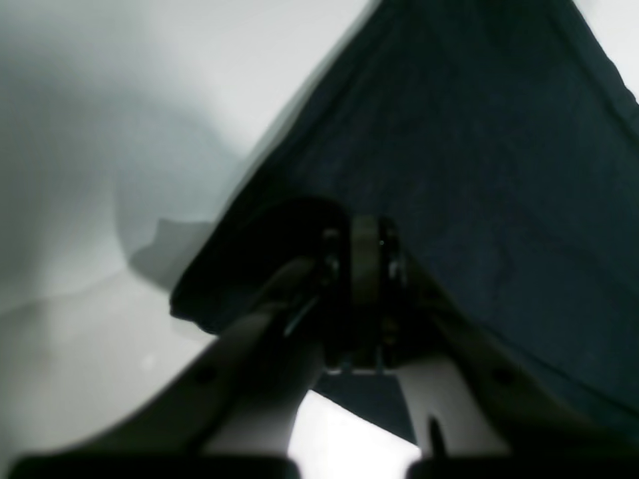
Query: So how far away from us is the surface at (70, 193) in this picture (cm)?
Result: 14.3 cm, roughly.
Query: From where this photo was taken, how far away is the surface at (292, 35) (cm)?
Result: That's 17.8 cm.
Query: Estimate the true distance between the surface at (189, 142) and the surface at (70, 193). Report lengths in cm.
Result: 4.7 cm
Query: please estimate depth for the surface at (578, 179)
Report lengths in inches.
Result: 9.8 in or so.
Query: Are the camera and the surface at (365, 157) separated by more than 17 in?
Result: No.
